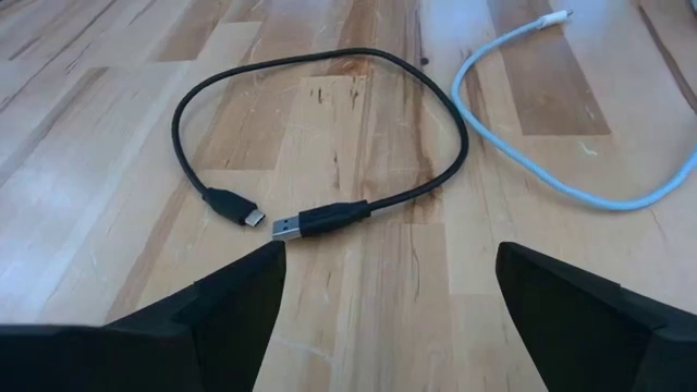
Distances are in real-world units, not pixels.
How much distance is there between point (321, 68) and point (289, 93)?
0.031 metres

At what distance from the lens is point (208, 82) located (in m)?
0.237

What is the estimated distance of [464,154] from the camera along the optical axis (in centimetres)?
18.0

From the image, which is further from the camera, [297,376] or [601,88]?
[601,88]

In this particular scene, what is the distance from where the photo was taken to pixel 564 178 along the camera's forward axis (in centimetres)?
17.0

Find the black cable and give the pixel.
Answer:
(334, 218)

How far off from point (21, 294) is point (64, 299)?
0.023 m

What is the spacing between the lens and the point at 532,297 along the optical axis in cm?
8.1

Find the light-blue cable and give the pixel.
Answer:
(523, 152)

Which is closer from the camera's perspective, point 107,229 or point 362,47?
point 107,229

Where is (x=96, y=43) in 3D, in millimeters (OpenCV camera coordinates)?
(-221, -136, 302)

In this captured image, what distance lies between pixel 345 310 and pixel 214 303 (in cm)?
8.5

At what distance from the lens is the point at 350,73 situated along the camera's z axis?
23.6cm

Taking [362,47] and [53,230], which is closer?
[53,230]

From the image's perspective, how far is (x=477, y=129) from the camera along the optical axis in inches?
7.41

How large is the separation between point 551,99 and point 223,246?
0.197 metres

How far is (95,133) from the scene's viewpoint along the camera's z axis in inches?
8.94

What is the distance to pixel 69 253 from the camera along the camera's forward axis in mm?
172

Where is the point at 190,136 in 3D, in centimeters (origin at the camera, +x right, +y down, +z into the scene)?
(-9.9, -3.8, 21.5)
